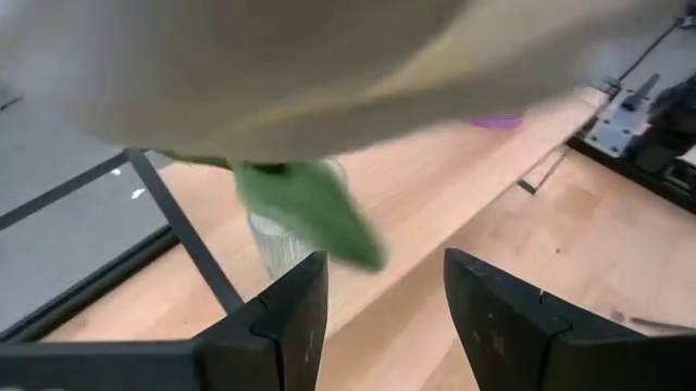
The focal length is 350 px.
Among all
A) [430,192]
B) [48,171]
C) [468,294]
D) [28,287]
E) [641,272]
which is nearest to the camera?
[468,294]

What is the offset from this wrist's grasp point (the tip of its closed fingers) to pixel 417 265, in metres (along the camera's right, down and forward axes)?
(0.037, 0.029, 0.142)

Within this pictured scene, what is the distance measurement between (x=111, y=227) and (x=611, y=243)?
155.3 cm

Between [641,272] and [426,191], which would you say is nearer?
[426,191]

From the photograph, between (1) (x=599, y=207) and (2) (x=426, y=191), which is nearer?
(2) (x=426, y=191)

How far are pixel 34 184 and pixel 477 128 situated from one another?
1.826 meters

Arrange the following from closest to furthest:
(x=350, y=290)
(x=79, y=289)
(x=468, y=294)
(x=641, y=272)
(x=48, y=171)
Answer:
1. (x=468, y=294)
2. (x=350, y=290)
3. (x=79, y=289)
4. (x=641, y=272)
5. (x=48, y=171)

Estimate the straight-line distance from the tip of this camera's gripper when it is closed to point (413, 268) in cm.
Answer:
14.8

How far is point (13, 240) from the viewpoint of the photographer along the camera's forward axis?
51.27 inches

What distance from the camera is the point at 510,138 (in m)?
0.333

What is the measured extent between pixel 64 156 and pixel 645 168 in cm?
198.9

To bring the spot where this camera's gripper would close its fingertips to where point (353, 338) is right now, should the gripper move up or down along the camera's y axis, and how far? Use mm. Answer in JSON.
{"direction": "down", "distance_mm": 125}

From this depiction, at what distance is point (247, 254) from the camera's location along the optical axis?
24.7cm

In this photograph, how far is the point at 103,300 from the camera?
0.373 meters

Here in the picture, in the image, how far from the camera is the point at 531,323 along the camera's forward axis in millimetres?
62

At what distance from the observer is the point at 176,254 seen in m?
0.405

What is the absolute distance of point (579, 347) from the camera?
52 millimetres

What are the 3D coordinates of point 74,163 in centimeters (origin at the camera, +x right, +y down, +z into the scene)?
(-120.9, -15.6, 152.3)

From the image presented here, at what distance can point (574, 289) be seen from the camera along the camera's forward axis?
15.92 inches

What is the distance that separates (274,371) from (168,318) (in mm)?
370

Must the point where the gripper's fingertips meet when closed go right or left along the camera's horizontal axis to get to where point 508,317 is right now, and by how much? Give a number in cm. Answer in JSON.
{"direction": "right", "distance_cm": 2.1}

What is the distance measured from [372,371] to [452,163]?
0.710ft

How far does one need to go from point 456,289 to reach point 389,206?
0.608ft

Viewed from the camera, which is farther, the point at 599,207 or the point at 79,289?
the point at 599,207

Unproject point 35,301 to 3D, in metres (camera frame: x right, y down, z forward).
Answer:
(-1.066, 0.346, 1.177)

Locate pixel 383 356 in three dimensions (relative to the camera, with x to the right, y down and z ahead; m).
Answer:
(0.033, 0.159, 0.354)

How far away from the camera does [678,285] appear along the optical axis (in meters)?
0.414
